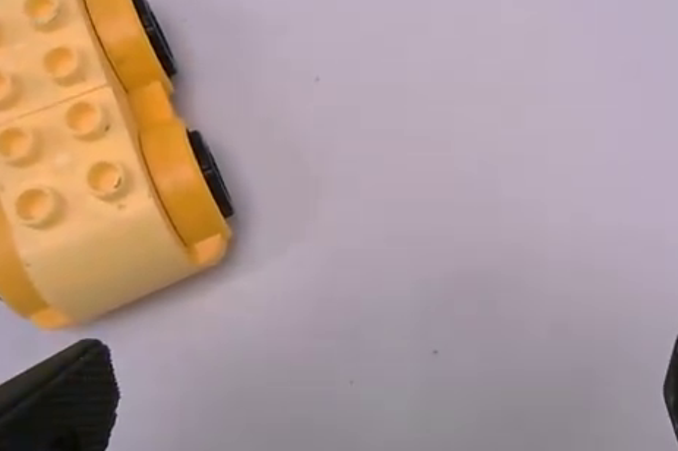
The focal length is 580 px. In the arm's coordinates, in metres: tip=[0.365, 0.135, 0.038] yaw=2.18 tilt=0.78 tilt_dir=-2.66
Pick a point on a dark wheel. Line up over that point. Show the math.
Dark wheel: at (202, 153)
Where the gripper would land: (359, 361)
Gap right in the picture ≈ -0.044 m
Gap up in the picture ≈ 0.053 m
Picture right, in the arm's axes = (cos(yaw), sin(yaw)) = (cos(2.18), sin(2.18)) = (-0.572, 0.820)
Picture up, in the arm's axes = (-sin(yaw), cos(yaw)) = (-0.820, -0.572)
Move = gap right × picture right + gap up × picture up = -0.044 × (-0.572, 0.820) + 0.053 × (-0.820, -0.572) = (-0.018, -0.066) m
New position = tip + move = (0.365, 0.135) + (-0.018, -0.066) = (0.347, 0.069) m
Distance to move = √((-0.018)² + (-0.066)²) = 0.068 m
Lined up before the move (within 0.02 m)? 0.068 ≥ 0.02, so no
